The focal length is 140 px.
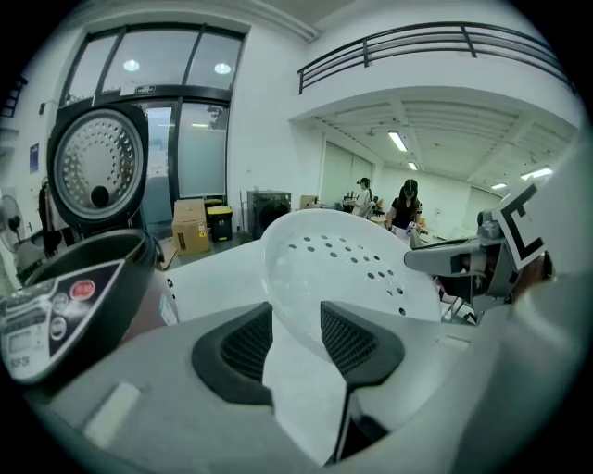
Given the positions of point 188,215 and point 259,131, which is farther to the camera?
point 259,131

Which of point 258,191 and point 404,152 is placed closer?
point 258,191

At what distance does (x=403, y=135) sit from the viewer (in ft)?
7.821

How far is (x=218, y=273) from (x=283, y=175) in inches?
108.86

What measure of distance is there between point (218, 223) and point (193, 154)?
53.14 inches

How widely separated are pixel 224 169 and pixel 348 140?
11.707ft

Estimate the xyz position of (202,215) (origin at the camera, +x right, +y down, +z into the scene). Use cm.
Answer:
(-136.8, -29.9, 182.8)

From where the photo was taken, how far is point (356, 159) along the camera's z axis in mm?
4147

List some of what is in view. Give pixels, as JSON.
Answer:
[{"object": "cooker", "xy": [74, 295]}]

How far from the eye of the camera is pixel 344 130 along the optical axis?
312.8cm

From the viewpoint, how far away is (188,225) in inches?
62.73

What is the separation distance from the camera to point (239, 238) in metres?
2.364

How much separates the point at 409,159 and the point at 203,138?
6.103 meters

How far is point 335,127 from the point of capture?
298.5cm

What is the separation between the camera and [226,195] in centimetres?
250.9

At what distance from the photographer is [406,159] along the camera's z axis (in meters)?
4.034

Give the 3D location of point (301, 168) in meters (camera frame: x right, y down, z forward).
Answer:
(0.141, -1.523, 3.008)

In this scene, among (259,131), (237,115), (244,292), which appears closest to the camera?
(244,292)
